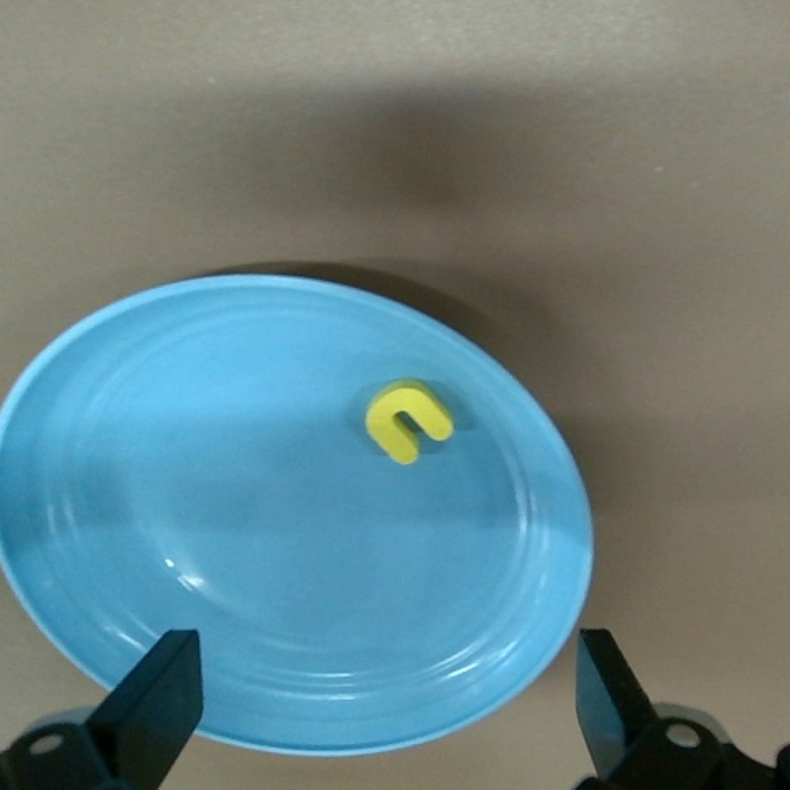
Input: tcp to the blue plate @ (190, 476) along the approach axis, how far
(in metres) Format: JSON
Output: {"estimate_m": 0.061}
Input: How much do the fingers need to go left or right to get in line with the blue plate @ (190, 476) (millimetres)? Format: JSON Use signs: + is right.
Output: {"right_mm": -74}
